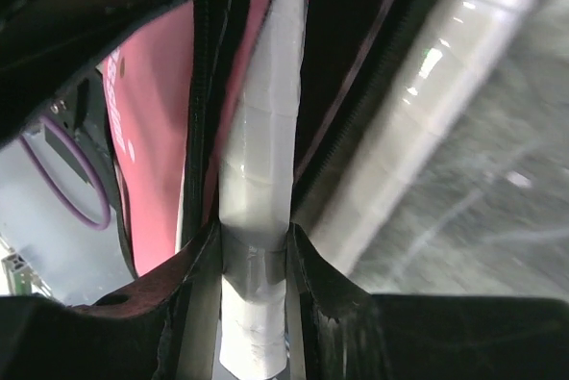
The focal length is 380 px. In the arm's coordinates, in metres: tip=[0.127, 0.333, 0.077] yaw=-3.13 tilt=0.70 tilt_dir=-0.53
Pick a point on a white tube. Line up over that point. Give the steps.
White tube: pixel (256, 175)
Going straight down, the gripper lands at: (332, 168)
Error right in the picture ~ 0.008 m (measured in the arm's xy plane; from this camera angle, the point appears left of the landing spot)
Error up in the picture ~ 0.032 m
Picture right, in the arm's axes = (cos(yaw), sin(yaw)) = (cos(-3.13), sin(-3.13)) = (-1.000, -0.012)
Picture up, in the arm's axes = (-sin(yaw), cos(yaw)) = (0.012, -1.000)
Move = error right * picture right + error up * picture up = 0.008 * (-1.000, -0.012) + 0.032 * (0.012, -1.000) = (-0.008, -0.032) m
New position = tip + move = (0.127, 0.333) + (-0.008, -0.032) = (0.119, 0.301) m
Distance to move = sqrt((-0.008)**2 + (-0.032)**2) = 0.033 m
Lined up already (within 0.02 m)? 0.033 >= 0.02, so no
